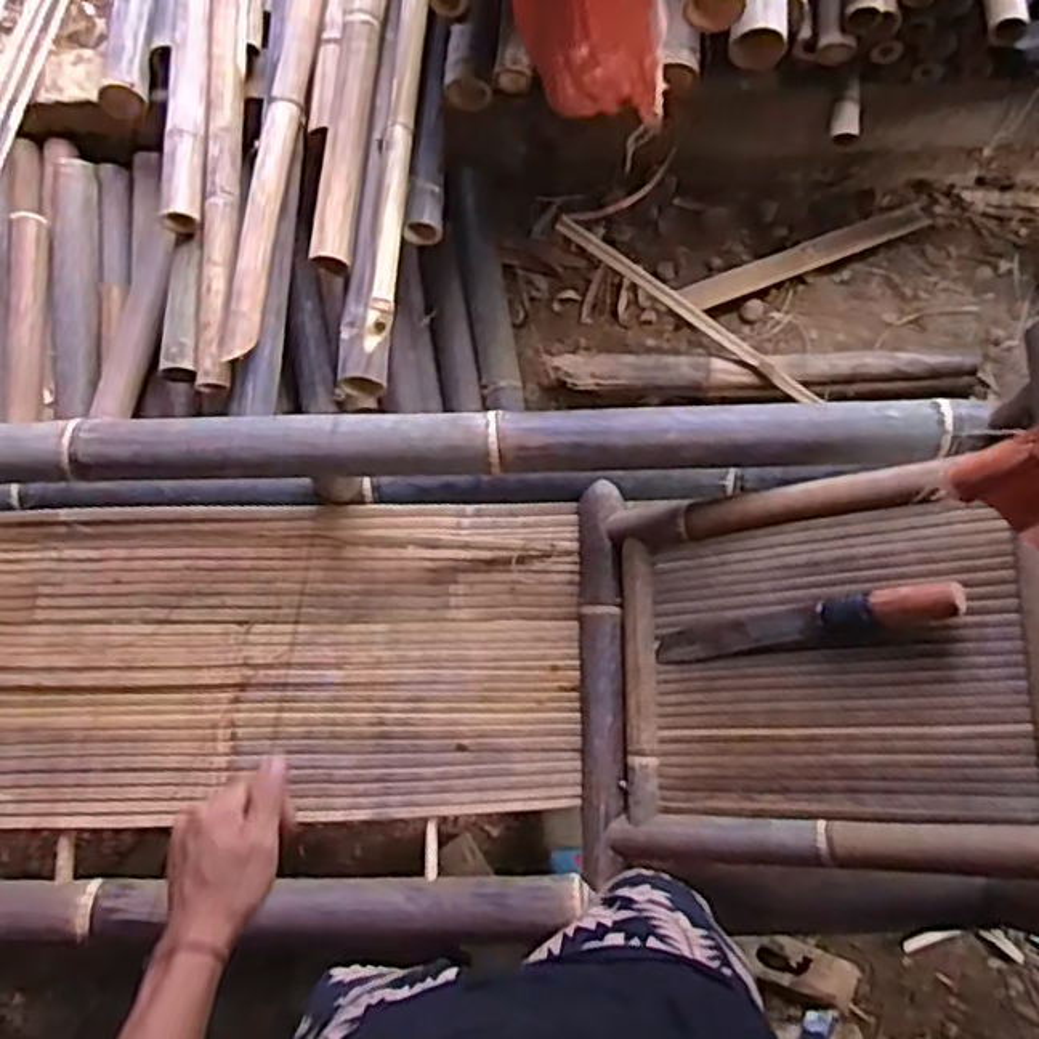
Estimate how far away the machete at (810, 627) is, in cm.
100.2
